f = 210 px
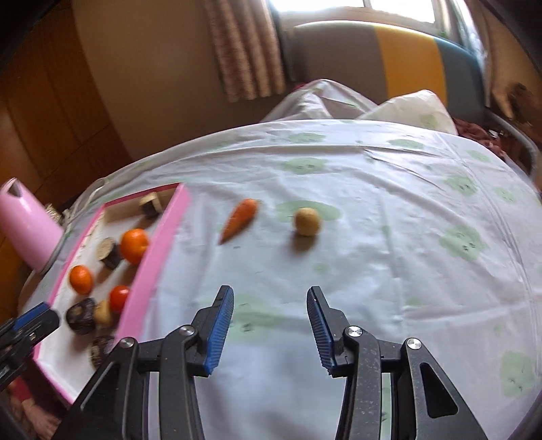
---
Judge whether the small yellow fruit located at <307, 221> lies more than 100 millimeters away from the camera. Yep.
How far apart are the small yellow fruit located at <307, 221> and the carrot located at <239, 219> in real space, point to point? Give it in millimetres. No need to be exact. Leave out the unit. 71
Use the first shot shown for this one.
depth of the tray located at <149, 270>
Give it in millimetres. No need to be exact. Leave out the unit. 176
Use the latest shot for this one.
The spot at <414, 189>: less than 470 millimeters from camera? Yep.
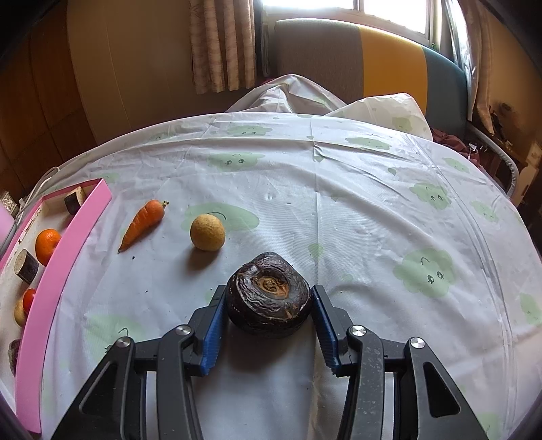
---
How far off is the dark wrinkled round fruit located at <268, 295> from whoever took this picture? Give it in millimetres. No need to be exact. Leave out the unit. 99
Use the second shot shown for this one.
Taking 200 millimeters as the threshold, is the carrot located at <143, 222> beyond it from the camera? Nope.
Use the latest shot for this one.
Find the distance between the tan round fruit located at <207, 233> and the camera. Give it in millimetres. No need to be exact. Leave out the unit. 136
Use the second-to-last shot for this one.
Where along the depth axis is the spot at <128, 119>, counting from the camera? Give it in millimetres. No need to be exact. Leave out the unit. 1141
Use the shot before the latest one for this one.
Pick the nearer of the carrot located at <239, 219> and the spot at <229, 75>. carrot located at <239, 219>
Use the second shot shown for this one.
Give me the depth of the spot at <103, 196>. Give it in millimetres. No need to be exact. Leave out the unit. 188
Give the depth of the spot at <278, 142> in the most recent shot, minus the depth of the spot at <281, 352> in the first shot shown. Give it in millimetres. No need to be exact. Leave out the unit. 127
